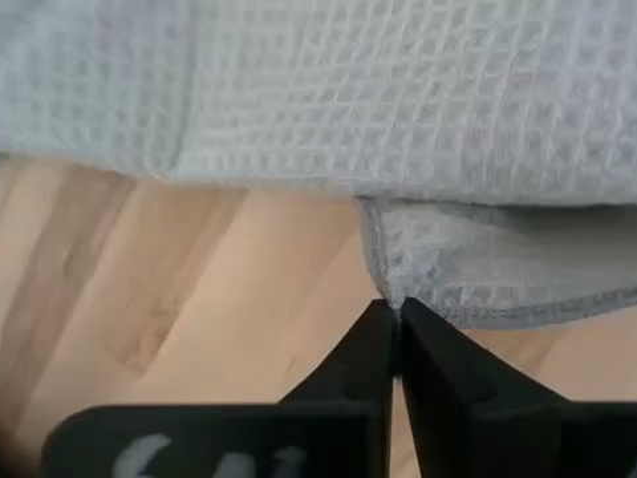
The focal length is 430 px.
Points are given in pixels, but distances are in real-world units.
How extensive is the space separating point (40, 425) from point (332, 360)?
0.750 ft

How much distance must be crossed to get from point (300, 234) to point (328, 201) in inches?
0.71

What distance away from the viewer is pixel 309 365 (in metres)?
0.19

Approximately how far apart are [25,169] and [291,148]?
131mm

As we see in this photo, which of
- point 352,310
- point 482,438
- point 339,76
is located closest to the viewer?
point 482,438

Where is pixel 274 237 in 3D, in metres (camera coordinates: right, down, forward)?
(-0.018, -0.001, 0.180)

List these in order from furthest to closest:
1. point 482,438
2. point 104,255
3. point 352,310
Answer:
point 104,255, point 352,310, point 482,438

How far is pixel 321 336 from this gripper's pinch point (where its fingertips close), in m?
0.08

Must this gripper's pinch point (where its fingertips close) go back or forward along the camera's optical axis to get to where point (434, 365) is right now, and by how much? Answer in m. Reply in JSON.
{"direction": "back", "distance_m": 0.039}

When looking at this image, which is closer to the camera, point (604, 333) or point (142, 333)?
point (604, 333)

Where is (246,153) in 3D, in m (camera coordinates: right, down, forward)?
(-0.026, -0.031, 0.157)

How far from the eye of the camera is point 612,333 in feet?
0.51

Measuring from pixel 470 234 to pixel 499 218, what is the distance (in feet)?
0.04

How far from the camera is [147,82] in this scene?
0.17m

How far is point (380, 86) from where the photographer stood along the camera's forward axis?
141 millimetres

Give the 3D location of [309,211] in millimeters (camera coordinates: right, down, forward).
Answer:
(-3, -11, 174)

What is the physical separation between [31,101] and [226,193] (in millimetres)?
81

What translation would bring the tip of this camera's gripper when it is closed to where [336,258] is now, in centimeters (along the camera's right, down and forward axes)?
(-1.1, -1.2, 6.7)

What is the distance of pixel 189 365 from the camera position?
0.664 feet

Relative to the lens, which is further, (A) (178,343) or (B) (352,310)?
(A) (178,343)

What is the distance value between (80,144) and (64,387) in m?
0.12

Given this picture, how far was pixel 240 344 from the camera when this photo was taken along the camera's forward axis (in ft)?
0.64

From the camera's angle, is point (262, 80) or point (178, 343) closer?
point (262, 80)

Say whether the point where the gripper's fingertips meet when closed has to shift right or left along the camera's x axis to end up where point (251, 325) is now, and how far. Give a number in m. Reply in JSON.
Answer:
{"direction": "left", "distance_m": 0.048}

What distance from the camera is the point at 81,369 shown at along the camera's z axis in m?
0.22

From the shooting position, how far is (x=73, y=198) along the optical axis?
7.79 inches

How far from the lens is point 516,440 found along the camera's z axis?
4.2cm
